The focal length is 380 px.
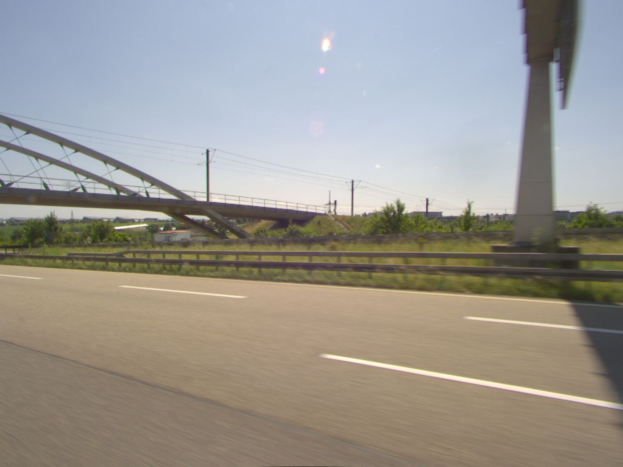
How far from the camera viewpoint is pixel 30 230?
6907 centimetres

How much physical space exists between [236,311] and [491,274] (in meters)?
8.09

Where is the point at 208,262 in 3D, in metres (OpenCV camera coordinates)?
(-4.99, 1.36, 18.37)

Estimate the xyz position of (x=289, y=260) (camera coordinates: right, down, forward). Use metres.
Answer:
(-1.14, 1.31, 19.05)

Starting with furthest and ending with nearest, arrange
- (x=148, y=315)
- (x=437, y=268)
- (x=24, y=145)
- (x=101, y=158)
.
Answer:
1. (x=101, y=158)
2. (x=24, y=145)
3. (x=437, y=268)
4. (x=148, y=315)

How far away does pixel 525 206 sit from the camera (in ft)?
44.2

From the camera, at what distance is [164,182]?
43954 millimetres

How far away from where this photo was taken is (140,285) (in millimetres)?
14067

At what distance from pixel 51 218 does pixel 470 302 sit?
75865mm

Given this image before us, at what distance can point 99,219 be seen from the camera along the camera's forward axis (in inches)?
2343

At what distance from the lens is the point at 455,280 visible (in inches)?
507

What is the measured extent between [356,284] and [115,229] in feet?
184

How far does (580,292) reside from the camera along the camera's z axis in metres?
10.6

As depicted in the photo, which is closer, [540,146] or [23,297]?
[23,297]

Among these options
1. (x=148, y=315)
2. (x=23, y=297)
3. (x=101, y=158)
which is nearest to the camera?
(x=148, y=315)

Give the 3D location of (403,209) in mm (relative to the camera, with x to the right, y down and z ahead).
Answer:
(8726, -2196, 36464)

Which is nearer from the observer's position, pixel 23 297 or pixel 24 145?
pixel 23 297

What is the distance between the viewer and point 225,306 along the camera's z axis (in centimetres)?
935

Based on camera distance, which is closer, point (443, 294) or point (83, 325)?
point (83, 325)

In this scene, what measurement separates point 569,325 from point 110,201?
136 feet

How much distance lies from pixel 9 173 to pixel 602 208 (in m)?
51.0

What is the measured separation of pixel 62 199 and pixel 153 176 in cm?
918

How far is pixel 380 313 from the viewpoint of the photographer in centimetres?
850
